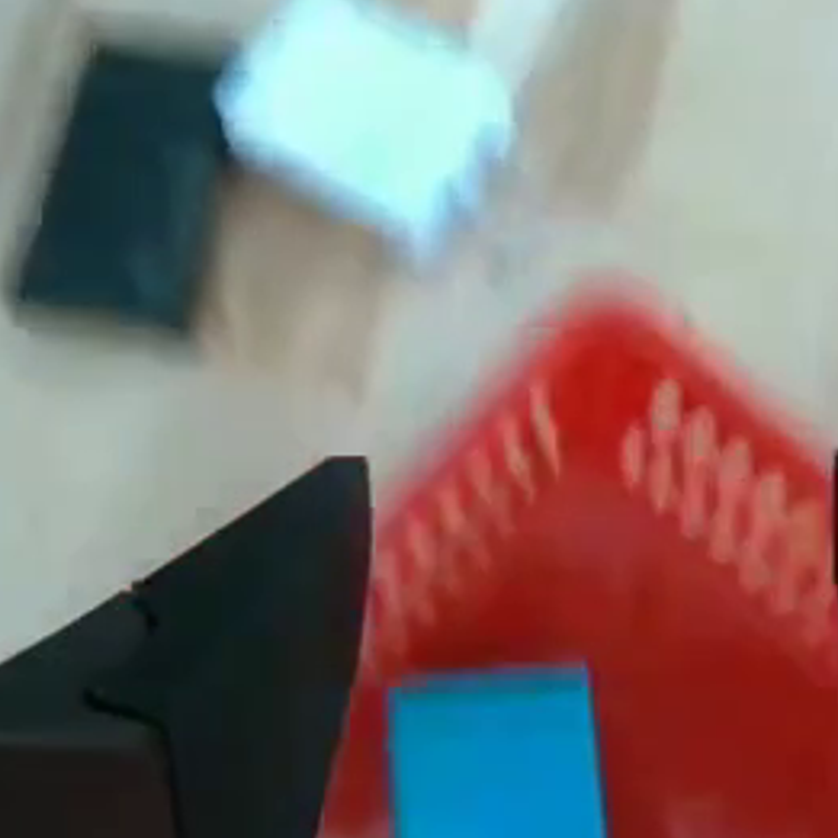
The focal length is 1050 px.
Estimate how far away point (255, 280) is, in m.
0.220
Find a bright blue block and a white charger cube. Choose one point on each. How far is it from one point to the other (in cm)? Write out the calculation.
Bright blue block: at (489, 736), depth: about 17.7 cm
White charger cube: at (361, 101), depth: about 20.7 cm
Offset in the image plane: about 11.7 cm
Depth offset = 20.7 - 17.7 = 3.0 cm
Distance = sqrt(offset in the image plane^2 + depth offset^2) = sqrt(11.7^2 + 3.0^2) = 12.1 cm
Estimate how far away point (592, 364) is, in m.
0.160
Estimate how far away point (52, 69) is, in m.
0.233
